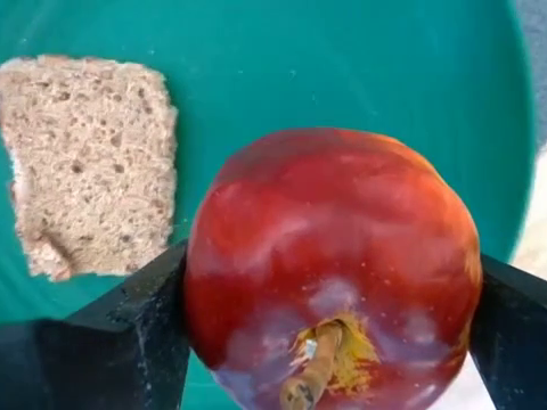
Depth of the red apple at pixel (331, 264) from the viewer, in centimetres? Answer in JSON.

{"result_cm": 7.1}

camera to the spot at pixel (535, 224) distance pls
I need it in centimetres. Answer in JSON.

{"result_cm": 17.7}

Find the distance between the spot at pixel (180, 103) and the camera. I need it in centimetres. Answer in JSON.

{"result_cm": 15.8}

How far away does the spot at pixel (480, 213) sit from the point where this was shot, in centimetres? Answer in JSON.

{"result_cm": 14.4}

